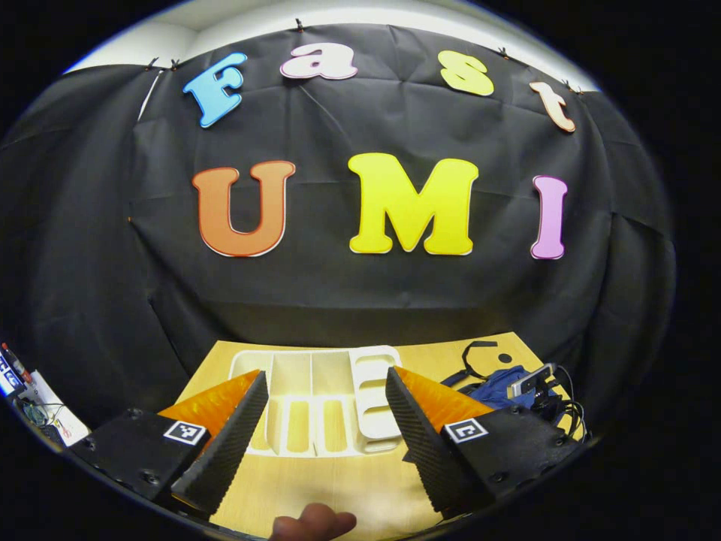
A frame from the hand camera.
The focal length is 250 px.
### Depth-wise, the point at [243, 216] or the point at [288, 349]: which comes first?
The point at [243, 216]

### Is the point at [475, 158] located more distant from the camera compared to the point at [227, 356]?
No

### If I drew a straight line from the point at [482, 222] to the point at [243, 216], how long would it be, in m?
Approx. 0.629 meters

